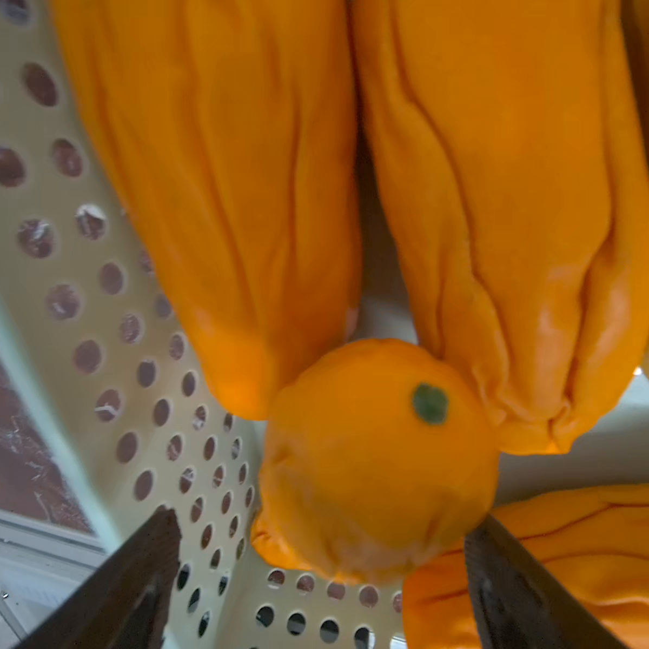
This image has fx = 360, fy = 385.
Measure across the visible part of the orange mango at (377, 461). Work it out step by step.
Actual size ≈ 5.1 cm
Edge pixels: (264, 445), (497, 480)
Apparent size = √((497 - 264)² + (480 - 445)²) = 236 px
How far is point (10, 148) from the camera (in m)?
0.08
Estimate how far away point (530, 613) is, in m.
0.07
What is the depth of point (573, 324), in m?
0.08
